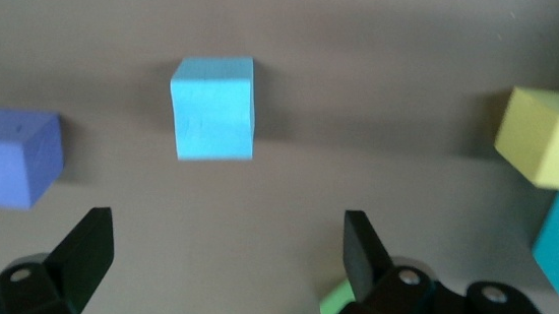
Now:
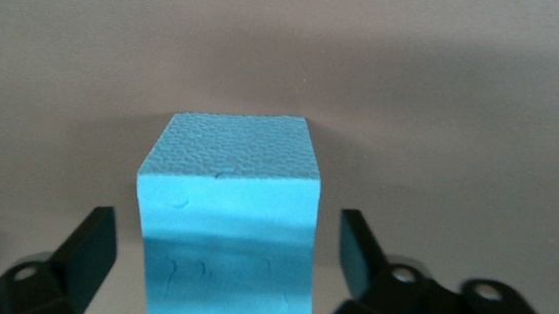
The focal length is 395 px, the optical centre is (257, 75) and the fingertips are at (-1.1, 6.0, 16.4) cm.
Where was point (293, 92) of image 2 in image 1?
[245, 44]
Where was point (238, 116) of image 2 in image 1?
[217, 56]
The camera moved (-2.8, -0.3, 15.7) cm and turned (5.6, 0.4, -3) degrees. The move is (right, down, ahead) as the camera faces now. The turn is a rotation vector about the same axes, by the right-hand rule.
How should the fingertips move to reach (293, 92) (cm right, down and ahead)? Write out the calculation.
Match in image 1: (245, 44)
Lens distortion: small
Corrected for the turn = (245, 44) rotated by (-5.6, -0.4, 3) degrees = (243, 82)
Shift in x = 243 - 293 = -50 px
Pixels from centre = 243 - 257 = -14 px
Depth = (focal length * move right - pixels from centre * move ahead) / shift = (395 * (-2.8) - (-14) * 15.7) / (-50) = (-1106 - (-219.8)) / (-50) = -886.2 / (-50) = 17.7 cm
Right of the camera = (x - centre x) * depth / focal length = (293 - 257) * 17.7 / 395 = 1.6 cm
Down from the camera = (y - centre y) * depth / focal length = (92 - 75) * 17.7 / 395 = 0.8 cm
From the fingertips = (right, down, depth) - fingertips = (1.6, 0.8, 17.7) - (-1.1, 6.0, 16.4) = (2.7, -5.2, 1.3) cm
Between the fingers? no
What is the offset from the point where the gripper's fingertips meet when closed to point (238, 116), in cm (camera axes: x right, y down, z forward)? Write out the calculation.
Match in image 1: (217, 56)
Lens distortion: small
Corrected for the turn = (217, 56) rotated by (-5.6, -0.4, 3) degrees = (214, 92)
Shift in x = 214 - 238 = -24 px
Pixels from centre = 214 - 257 = -43 px
Depth = (focal length * move right - pixels from centre * move ahead) / shift = (395 * (-2.8) - (-43) * 15.7) / (-24) = (-1106 - (-675.1)) / (-24) = -430.9 / (-24) = 18.0 cm
Right of the camera = (x - centre x) * depth / focal length = (238 - 257) * 18.0 / 395 = -0.9 cm
Down from the camera = (y - centre y) * depth / focal length = (116 - 75) * 18.0 / 395 = 1.9 cm
From the fingertips = (right, down, depth) - fingertips = (-0.9, 1.9, 18.0) - (-1.1, 6.0, 16.4) = (0.2, -4.1, 1.6) cm
Between the fingers? no
